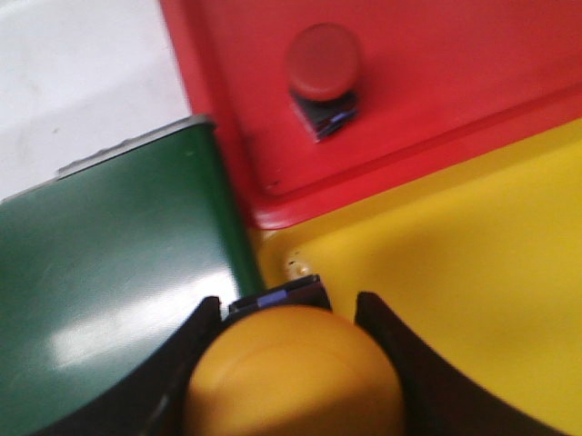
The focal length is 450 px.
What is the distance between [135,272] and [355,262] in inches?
5.20

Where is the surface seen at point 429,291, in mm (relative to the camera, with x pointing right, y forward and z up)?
(88, 278, -52)

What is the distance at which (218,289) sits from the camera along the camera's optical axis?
0.219 metres

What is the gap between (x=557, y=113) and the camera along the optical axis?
259 mm

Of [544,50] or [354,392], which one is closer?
[354,392]

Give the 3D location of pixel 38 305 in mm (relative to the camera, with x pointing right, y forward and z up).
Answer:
(-122, 222, -48)

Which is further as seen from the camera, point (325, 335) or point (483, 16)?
point (483, 16)

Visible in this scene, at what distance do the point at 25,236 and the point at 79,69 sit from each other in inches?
5.59

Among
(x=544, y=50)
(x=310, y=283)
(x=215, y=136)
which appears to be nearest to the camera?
(x=310, y=283)

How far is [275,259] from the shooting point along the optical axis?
27.5 centimetres

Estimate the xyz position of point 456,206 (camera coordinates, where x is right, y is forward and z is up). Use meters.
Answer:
(0.107, 0.284, 0.001)

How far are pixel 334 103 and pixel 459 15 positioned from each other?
0.400 feet

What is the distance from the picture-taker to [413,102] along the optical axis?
29.5 cm

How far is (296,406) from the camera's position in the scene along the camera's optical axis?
7.3 centimetres

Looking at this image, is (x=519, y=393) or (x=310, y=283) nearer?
(x=310, y=283)

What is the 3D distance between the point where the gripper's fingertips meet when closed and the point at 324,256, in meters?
0.168

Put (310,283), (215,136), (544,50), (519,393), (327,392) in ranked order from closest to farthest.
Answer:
1. (327,392)
2. (310,283)
3. (215,136)
4. (519,393)
5. (544,50)

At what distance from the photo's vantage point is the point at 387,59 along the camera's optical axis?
30.0 cm

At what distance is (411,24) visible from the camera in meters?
0.302

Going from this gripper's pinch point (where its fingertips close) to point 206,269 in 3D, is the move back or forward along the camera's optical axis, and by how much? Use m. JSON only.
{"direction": "forward", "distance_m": 0.103}

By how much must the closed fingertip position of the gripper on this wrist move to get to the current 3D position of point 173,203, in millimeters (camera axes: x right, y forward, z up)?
(-60, 108, 34)

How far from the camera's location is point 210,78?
0.930 feet

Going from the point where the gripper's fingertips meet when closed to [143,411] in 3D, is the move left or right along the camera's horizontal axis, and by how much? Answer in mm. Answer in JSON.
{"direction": "left", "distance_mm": 24}

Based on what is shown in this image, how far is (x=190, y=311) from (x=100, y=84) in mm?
184

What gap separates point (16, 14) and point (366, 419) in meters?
0.365

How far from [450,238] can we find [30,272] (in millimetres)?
237

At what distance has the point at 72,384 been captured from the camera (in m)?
0.217
